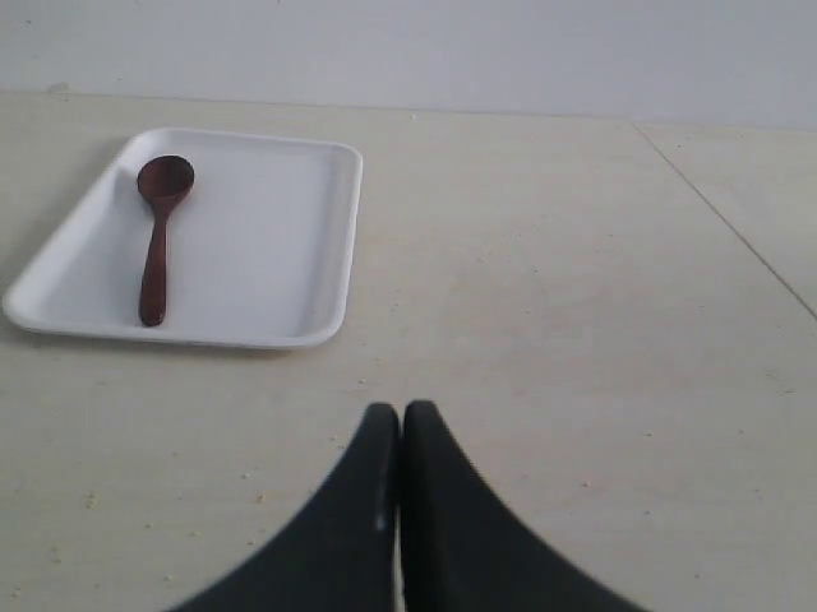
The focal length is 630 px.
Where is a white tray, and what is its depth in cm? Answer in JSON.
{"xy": [262, 230], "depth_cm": 46.0}
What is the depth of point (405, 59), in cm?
63.1
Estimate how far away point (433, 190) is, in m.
0.534
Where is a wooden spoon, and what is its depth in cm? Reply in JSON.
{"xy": [166, 177], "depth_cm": 47.9}
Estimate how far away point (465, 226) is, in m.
0.493
